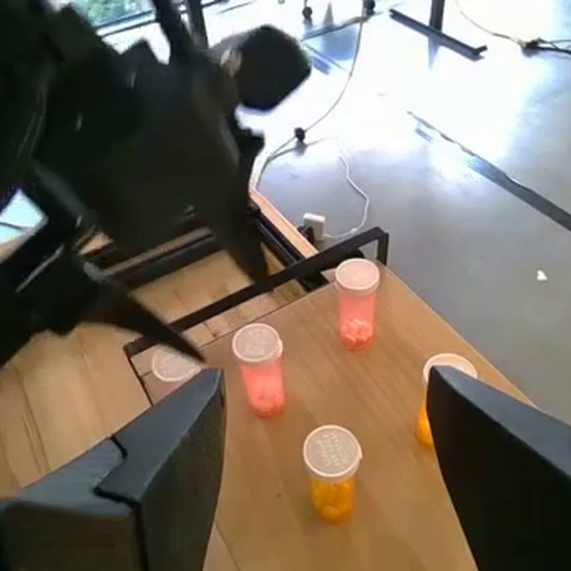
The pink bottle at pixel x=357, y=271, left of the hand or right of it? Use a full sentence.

To grasp the pink bottle at pixel x=357, y=271, the jaws have to slide right.

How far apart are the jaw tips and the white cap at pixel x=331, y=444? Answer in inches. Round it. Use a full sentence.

The Euclidean distance from the gripper fingertips to the white cap at pixel x=331, y=444 is 6 inches.

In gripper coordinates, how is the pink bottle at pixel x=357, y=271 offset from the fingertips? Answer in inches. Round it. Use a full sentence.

In the gripper frame, the offset from the fingertips to the pink bottle at pixel x=357, y=271 is 1 inch to the right, 2 inches down and 8 inches forward.

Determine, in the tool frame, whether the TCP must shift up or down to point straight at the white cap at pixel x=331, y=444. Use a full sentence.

In gripper coordinates, the vertical direction toward the white cap at pixel x=331, y=444 is down.

